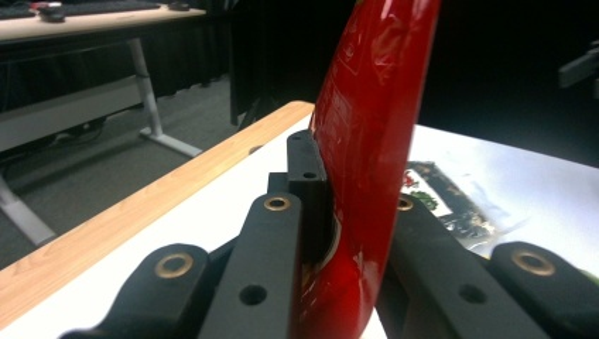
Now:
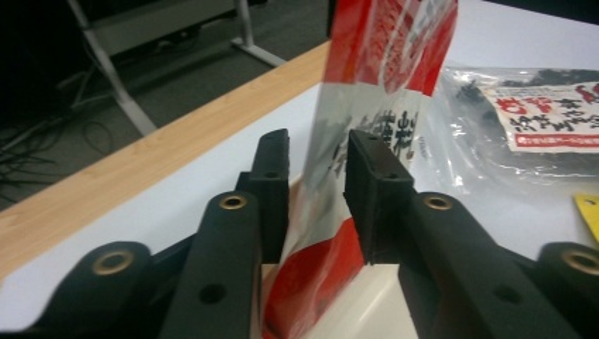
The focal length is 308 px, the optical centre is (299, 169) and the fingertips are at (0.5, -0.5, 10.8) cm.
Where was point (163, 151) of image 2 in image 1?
[49, 268]
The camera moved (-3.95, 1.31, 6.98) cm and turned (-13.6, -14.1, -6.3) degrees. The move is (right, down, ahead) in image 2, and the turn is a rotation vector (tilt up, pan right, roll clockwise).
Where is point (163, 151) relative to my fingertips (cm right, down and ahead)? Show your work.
In image 1: (49, 268)
Lens distortion: small, but there's too little parallax to triangulate reliably
Depth by eye ≈ 32.8 cm
Right of the camera = (x − centre x) × depth / focal length = (163 − 299) × 32.8 / 308 = -14.5 cm
Down from the camera = (y − centre y) × depth / focal length = (151 − 169) × 32.8 / 308 = -1.9 cm
From the fingertips = (right, down, depth) − fingertips = (-14.5, -1.9, 32.8) − (0.5, -0.5, 10.8) = (-15.0, -1.4, 22.0) cm
Is that point where the fingertips would close? no
